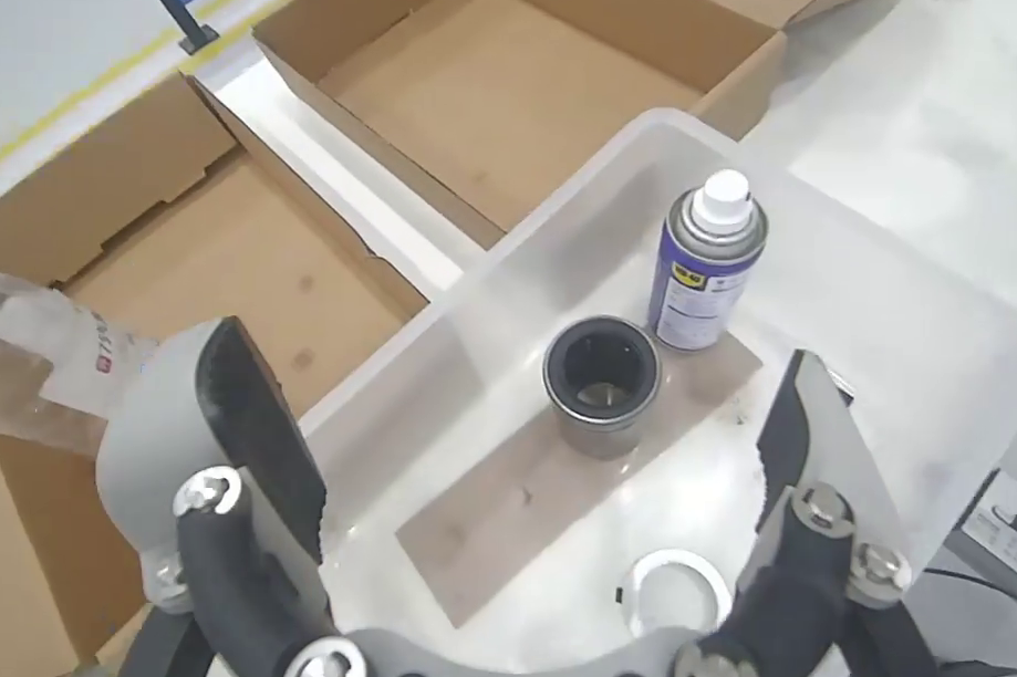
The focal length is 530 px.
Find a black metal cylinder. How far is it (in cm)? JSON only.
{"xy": [600, 384], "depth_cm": 26.9}
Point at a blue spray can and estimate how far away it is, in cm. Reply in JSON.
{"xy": [706, 259], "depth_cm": 22.0}
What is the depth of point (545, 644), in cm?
25.1
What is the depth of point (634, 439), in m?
0.268
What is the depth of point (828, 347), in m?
0.289
